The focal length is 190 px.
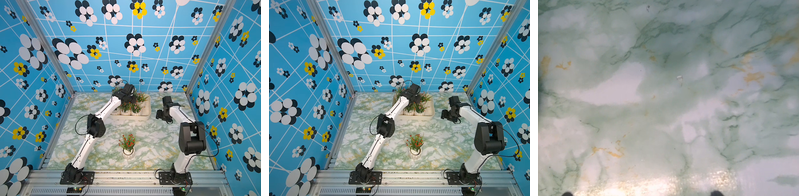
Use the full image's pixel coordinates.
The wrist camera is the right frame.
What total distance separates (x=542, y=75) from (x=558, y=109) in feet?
0.098

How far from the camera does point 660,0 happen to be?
14.1 cm

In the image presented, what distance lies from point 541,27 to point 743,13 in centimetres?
15.3

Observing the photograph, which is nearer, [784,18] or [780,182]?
[784,18]

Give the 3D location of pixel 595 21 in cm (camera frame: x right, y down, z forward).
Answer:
(-5.7, -5.5, 14.1)

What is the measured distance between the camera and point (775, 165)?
16.5 cm

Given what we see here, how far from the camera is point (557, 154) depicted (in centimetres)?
15.9

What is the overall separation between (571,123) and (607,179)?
5.5 cm

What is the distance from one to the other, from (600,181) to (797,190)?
0.512ft

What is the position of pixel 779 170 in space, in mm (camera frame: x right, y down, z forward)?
(83, 52, 166)

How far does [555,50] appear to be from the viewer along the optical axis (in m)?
0.143

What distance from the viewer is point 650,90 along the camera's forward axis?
15.2 centimetres

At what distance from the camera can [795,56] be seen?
0.152 meters

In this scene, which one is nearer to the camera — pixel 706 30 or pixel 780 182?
pixel 706 30

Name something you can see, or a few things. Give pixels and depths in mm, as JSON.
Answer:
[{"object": "tabletop", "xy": [678, 73], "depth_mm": 151}]

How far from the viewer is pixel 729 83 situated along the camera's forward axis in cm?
15.4

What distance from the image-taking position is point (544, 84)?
0.485ft
